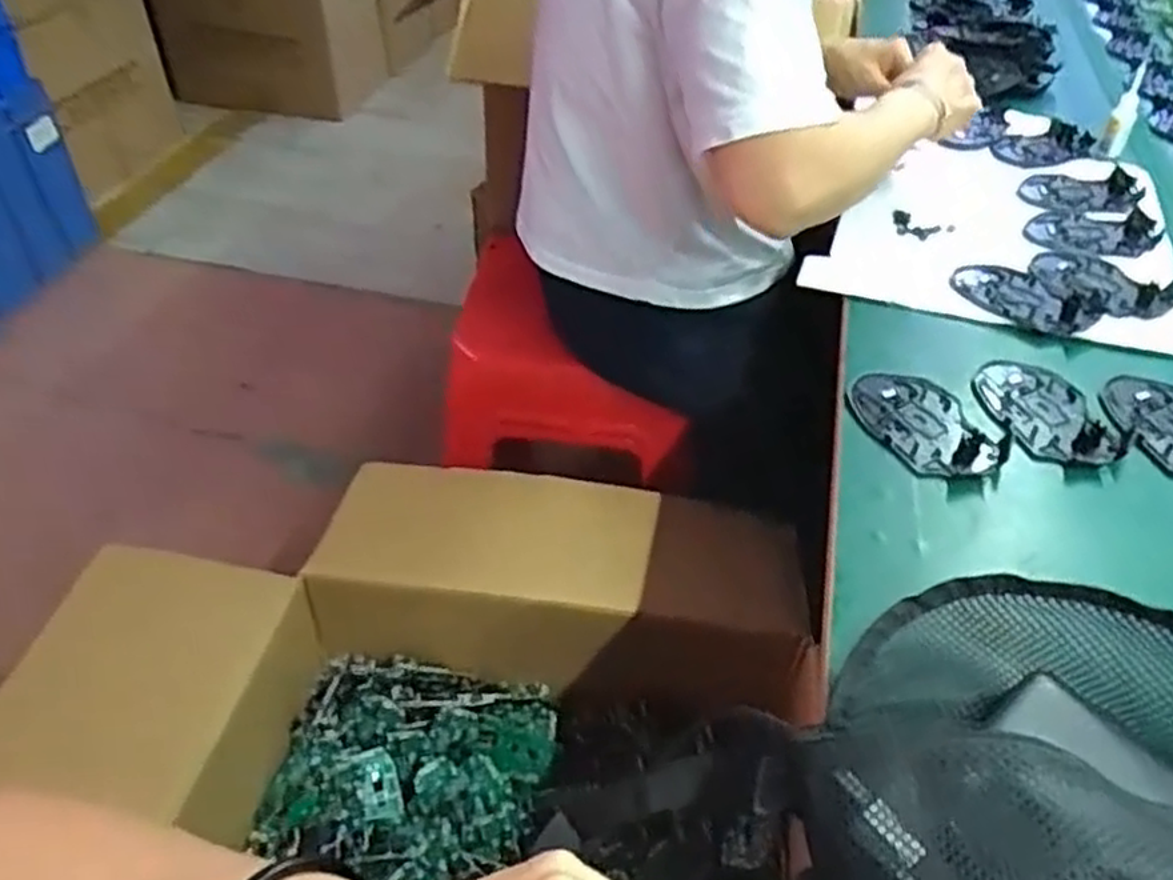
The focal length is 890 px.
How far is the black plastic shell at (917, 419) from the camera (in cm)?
62.2
